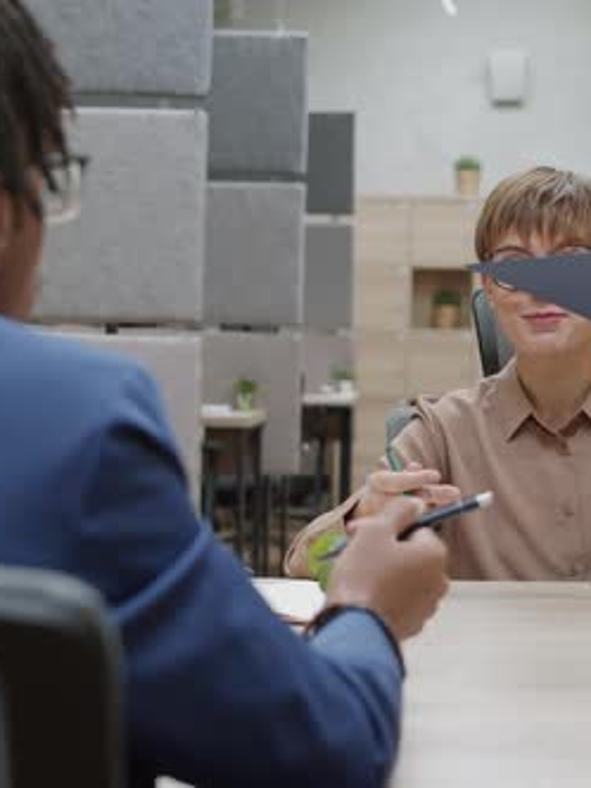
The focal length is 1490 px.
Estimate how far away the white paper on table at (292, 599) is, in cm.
154.3
